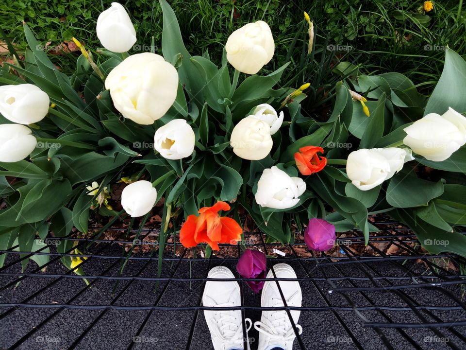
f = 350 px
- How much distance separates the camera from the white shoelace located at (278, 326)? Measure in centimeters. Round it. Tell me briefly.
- It's roughly 85 centimeters from the lens.
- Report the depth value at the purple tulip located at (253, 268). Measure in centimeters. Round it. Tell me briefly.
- I'd estimate 53 centimeters.
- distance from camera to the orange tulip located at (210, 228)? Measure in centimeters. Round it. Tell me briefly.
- The orange tulip located at (210, 228) sits about 38 centimeters away.
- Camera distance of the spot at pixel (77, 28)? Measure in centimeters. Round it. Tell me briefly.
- Estimated at 73 centimeters.
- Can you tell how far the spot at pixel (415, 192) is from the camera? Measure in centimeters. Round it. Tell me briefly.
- Roughly 49 centimeters.
